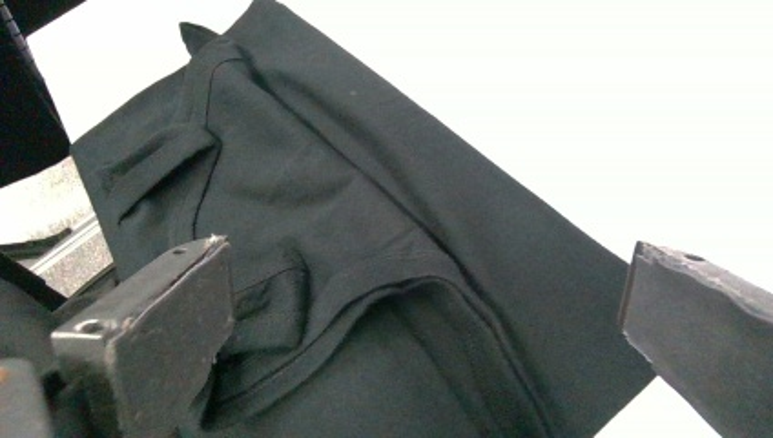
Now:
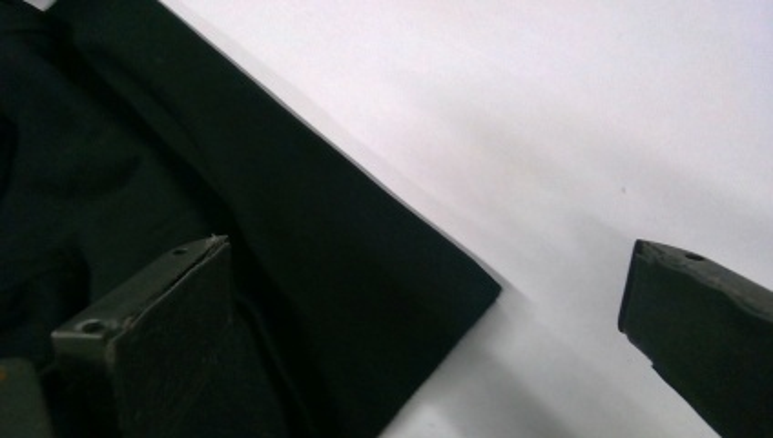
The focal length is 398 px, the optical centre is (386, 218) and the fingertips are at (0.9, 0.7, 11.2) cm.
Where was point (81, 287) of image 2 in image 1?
[305, 285]
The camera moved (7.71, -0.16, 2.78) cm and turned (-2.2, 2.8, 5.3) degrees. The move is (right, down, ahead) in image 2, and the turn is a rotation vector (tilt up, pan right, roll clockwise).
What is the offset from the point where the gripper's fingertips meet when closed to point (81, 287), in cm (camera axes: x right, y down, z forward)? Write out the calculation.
Match in image 1: (305, 285)
Lens distortion: small
Corrected for the turn = (305, 285) rotated by (2.2, -2.8, -5.3) degrees = (291, 278)
Shift in x = 291 - 81 = 210 px
Pixels from centre = 291 - 386 = -95 px
Depth = (focal length · move right - pixels from centre · move ahead) / shift = (398 · 7.71 - (-95) · 2.78) / 210 = (3068.58 - (-264.1)) / 210 = 3332.68 / 210 = 15.9 cm
Right of the camera = (x - centre x) · depth / focal length = (81 - 386) · 15.9 / 398 = -12.2 cm
Down from the camera = (y - centre y) · depth / focal length = (287 - 218) · 15.9 / 398 = 2.8 cm
From the fingertips = (right, down, depth) - fingertips = (-12.2, 2.8, 15.9) - (0.9, 0.7, 11.2) = (-13.1, 2.1, 4.7) cm
Between the fingers? no
